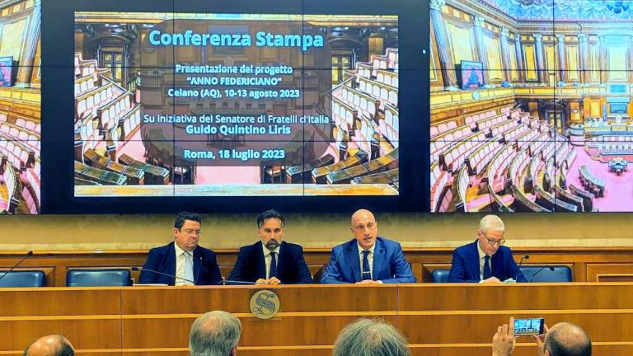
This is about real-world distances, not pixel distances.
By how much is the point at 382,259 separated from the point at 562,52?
7.07 feet

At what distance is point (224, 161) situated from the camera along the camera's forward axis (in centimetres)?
476

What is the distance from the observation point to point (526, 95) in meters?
4.95

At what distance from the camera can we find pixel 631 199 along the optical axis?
4977mm

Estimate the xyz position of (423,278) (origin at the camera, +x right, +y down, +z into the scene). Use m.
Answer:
(0.80, 0.75, 5.00)

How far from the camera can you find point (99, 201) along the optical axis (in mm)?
4715

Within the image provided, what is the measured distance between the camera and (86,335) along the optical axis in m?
3.29

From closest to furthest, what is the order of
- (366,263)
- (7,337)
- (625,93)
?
(7,337), (366,263), (625,93)

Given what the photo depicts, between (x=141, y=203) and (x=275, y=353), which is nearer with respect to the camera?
(x=275, y=353)

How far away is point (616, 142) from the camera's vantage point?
4973 mm

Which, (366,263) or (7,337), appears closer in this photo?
(7,337)

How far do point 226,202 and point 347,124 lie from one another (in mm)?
1033

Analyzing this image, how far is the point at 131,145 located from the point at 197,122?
0.49 meters

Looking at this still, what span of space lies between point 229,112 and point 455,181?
1.70 meters

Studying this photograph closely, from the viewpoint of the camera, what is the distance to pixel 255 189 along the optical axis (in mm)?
4789

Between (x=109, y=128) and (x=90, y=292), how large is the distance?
5.48 feet

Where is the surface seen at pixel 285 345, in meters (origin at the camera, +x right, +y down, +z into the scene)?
(-0.16, 0.84, 3.38)

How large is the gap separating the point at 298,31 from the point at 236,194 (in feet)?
4.09

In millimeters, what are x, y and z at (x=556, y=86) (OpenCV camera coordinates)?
(1773, -678, 4953)

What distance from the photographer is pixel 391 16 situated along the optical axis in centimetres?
485

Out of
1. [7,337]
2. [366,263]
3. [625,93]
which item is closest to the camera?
[7,337]

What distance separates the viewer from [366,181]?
484 centimetres

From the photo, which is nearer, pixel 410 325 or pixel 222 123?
pixel 410 325
